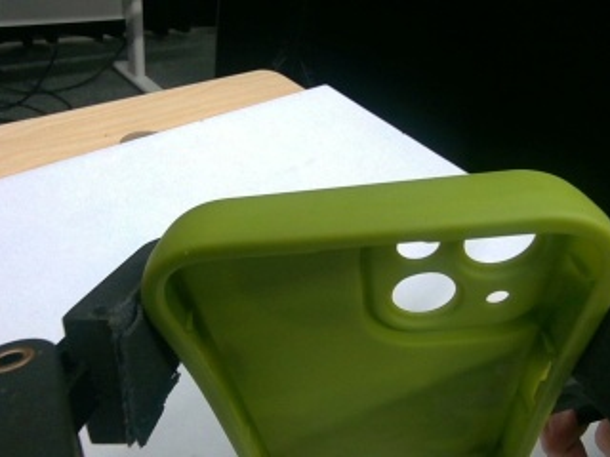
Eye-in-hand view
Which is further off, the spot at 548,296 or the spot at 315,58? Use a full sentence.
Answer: As for the spot at 548,296 and the spot at 315,58, the farther away is the spot at 315,58.
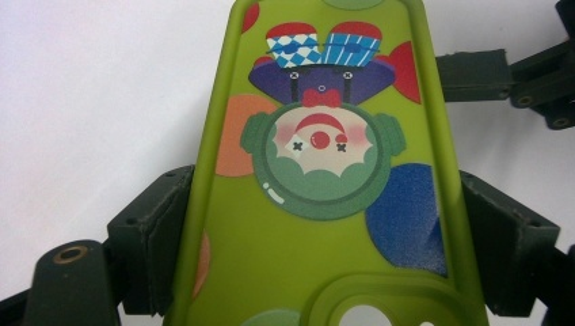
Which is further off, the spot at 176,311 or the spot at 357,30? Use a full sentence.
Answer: As for the spot at 176,311 and the spot at 357,30, the farther away is the spot at 357,30.
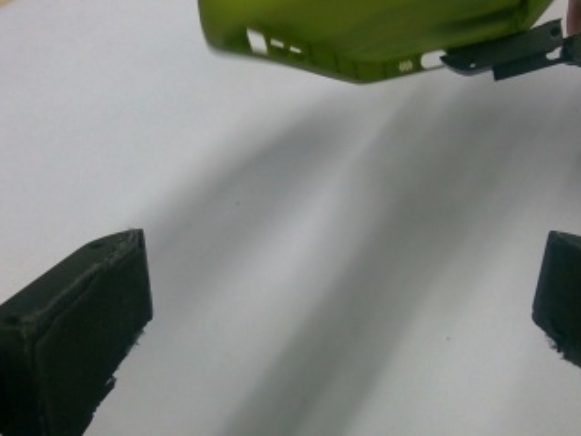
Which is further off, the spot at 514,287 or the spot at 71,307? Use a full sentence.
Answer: As for the spot at 514,287 and the spot at 71,307, the farther away is the spot at 514,287.
